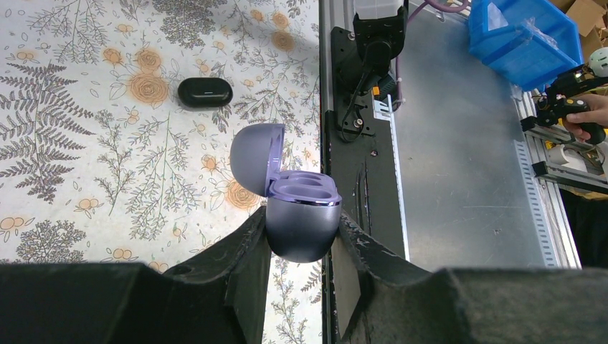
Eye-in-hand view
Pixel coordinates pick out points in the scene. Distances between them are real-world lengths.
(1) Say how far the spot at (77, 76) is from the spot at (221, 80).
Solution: 15.9 centimeters
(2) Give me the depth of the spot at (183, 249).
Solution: 33.5 centimeters
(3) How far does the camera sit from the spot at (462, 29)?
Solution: 72.6 centimeters
